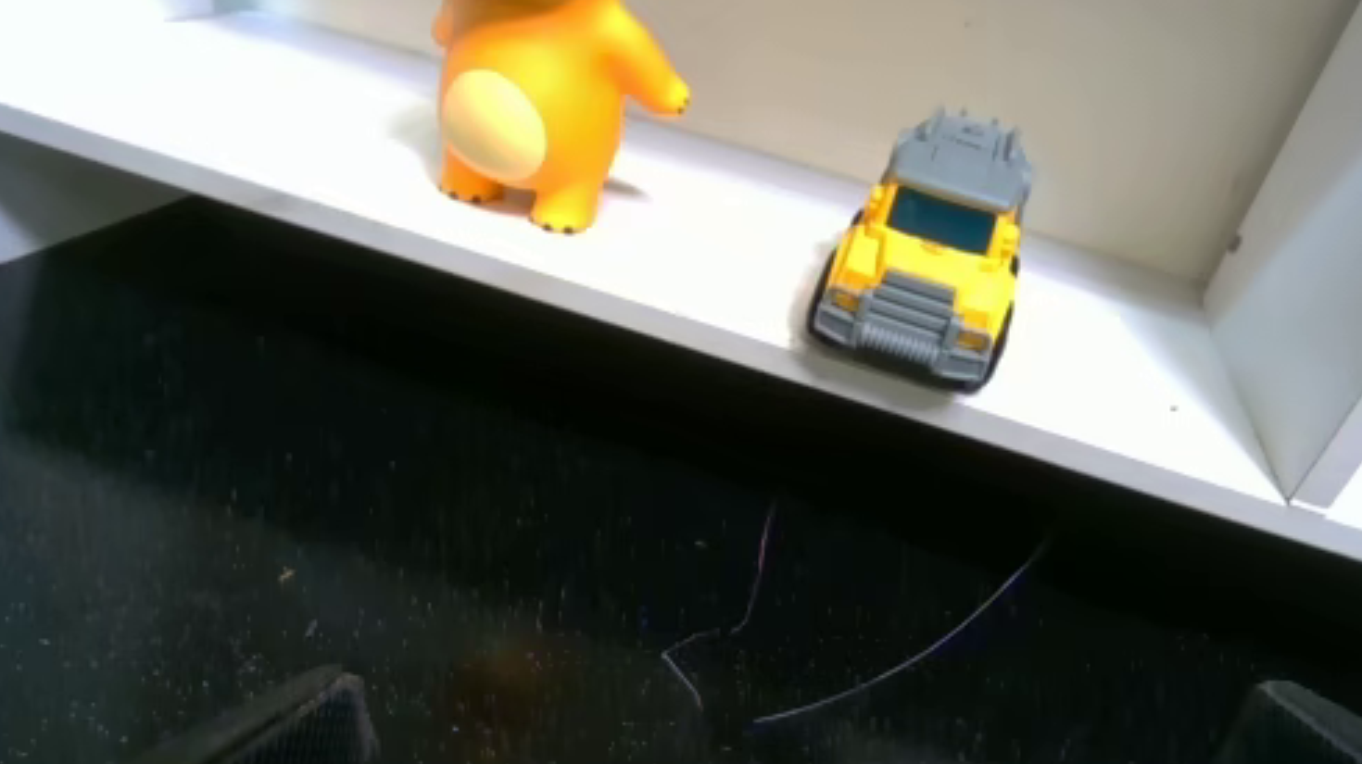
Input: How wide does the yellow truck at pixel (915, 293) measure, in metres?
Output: Roughly 0.051 metres.
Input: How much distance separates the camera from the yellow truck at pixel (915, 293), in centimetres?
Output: Roughly 26.6 centimetres.
